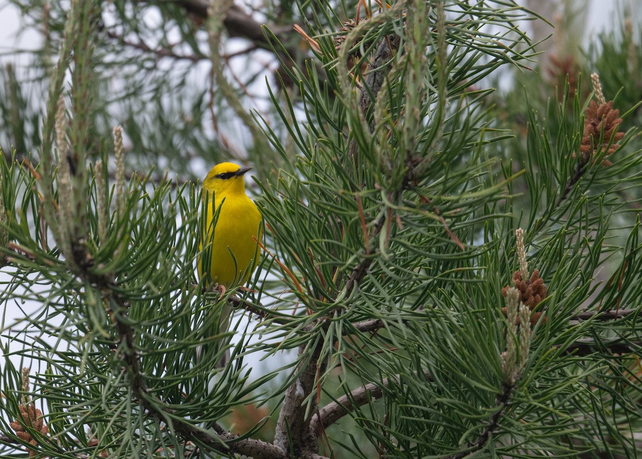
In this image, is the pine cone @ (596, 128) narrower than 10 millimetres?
No
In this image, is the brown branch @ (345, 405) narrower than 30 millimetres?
Yes
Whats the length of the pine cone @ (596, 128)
49 millimetres
